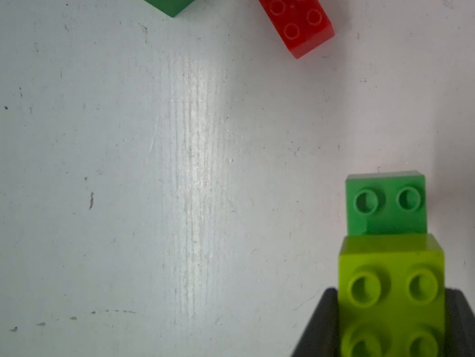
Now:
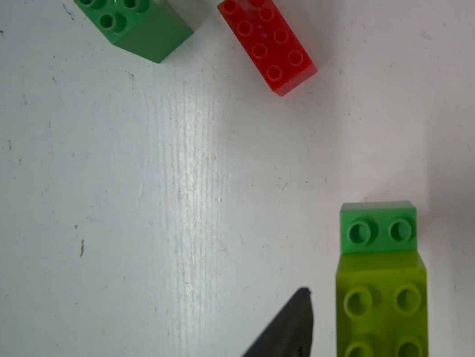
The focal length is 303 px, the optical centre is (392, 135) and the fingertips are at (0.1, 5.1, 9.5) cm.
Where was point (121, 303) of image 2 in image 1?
[129, 257]
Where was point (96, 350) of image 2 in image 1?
[103, 302]
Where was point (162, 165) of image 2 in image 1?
[173, 122]
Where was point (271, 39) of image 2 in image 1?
out of view
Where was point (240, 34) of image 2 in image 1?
out of view
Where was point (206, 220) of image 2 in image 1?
[216, 180]
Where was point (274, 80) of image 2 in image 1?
[291, 38]
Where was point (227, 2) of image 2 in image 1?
out of view
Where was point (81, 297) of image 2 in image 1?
[89, 250]
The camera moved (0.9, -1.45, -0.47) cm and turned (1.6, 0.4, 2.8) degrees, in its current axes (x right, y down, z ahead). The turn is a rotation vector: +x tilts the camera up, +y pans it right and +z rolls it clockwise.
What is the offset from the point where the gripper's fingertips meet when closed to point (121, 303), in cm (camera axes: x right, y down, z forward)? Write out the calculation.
Same point in image 1: (129, 257)
Lens distortion: small, but non-square pixels can throw off triangulation
Depth by eye ≈ 19.9 cm
Right of the camera ≈ -17.9 cm
Down from the camera ≈ 10.3 cm
From the fingertips = (right, down, depth) - fingertips = (-17.9, 10.3, 19.9) - (0.1, 5.1, 9.5) = (-18.0, 5.2, 10.4) cm
Would closing now pinch that exact spot? no
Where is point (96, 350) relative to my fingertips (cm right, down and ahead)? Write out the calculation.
Same point in image 1: (103, 302)
Lens distortion: small, but non-square pixels can throw off triangulation
Depth by eye ≈ 19.6 cm
Right of the camera ≈ -19.3 cm
Down from the camera ≈ 13.0 cm
From the fingertips = (right, down, depth) - fingertips = (-19.3, 13.0, 19.6) - (0.1, 5.1, 9.5) = (-19.4, 7.9, 10.1) cm
Would closing now pinch that exact spot? no
